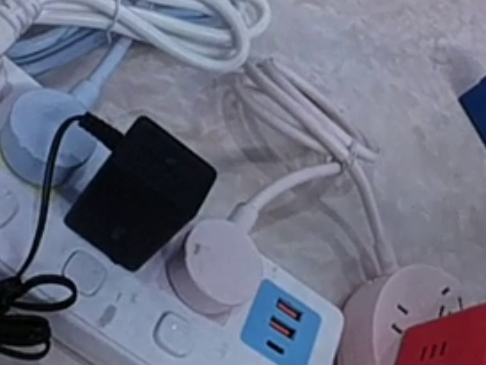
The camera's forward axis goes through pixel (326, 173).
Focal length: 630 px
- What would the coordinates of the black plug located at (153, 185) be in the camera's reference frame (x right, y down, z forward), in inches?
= -2.2, 0.1, 7.8
